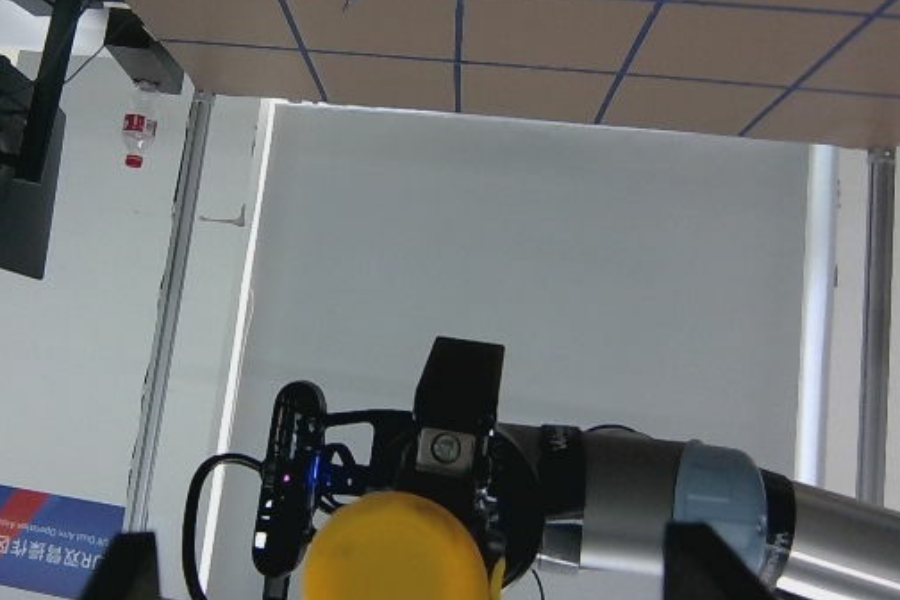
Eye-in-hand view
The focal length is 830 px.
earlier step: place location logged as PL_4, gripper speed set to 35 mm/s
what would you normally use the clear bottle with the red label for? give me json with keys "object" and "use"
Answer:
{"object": "bottle", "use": "holding a drink"}
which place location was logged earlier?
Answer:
PL_4
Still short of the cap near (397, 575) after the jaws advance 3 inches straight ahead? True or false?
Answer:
true
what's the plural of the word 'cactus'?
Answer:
cacti (or cactuses)
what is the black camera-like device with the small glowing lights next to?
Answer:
it's next to the rounded yellow object, just to its left.
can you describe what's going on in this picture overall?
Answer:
a robot arm with silver and black sections reaches in from the right over a plain grey-white surface, with a rounded yellow object in front of it. a brown surface with dark blue grid lines runs along the top, and there's a clear bottle with a red label off to the left. a blue and red sign with writing on it shows at the lower left.
